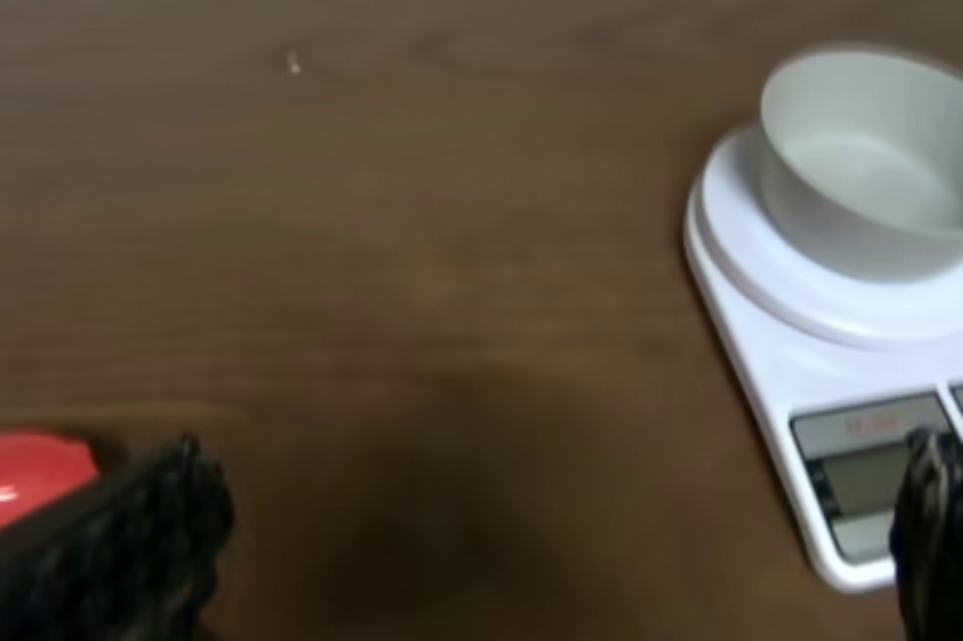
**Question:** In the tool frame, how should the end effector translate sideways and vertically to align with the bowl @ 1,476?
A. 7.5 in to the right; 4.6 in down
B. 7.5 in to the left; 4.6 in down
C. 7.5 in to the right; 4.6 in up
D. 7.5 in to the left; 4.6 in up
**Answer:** B.

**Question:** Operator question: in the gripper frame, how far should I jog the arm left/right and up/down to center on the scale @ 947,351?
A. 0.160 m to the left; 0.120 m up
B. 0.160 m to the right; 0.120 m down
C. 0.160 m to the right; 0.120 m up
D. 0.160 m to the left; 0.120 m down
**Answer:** B.

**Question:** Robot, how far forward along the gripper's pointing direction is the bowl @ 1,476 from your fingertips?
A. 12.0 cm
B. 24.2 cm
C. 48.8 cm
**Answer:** A.

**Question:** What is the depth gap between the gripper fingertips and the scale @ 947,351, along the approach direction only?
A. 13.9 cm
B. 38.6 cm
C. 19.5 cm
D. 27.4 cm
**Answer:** C.

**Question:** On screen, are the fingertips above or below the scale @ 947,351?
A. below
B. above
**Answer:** A.

